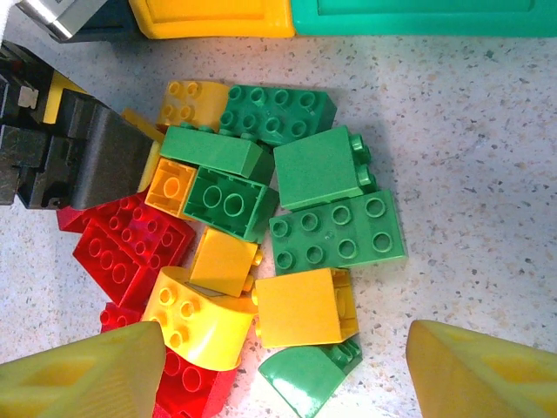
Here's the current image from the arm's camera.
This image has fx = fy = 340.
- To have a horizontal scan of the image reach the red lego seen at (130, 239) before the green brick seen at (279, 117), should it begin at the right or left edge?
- left
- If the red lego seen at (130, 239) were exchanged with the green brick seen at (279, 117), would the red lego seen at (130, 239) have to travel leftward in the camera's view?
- no
